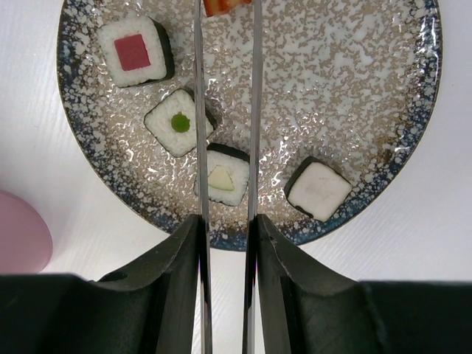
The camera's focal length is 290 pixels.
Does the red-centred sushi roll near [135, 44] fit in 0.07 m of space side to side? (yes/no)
yes
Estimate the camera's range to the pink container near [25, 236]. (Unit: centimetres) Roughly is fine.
roughly 26 cm
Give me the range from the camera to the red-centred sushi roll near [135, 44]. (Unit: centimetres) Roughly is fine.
roughly 19 cm
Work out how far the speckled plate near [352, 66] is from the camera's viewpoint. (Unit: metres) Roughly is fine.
roughly 0.21 m
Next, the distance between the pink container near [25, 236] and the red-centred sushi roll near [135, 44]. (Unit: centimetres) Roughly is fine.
roughly 20 cm
